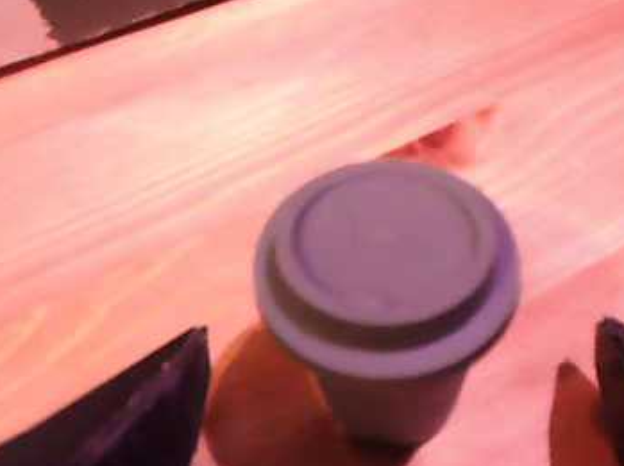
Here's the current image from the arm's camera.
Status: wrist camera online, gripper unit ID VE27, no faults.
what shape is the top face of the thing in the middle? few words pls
round, with a raised rim

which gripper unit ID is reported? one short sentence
The reported gripper unit ID is VE27.

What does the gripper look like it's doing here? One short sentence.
It seems to be lining up its open fingers to grasp the item between them.

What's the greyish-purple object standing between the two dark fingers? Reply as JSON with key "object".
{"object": "cup with a lid"}

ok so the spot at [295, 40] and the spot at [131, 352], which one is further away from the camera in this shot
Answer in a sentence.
The spot at [295, 40] is deeper.

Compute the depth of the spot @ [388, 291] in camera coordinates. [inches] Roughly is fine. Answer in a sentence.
The depth is 4 inches.

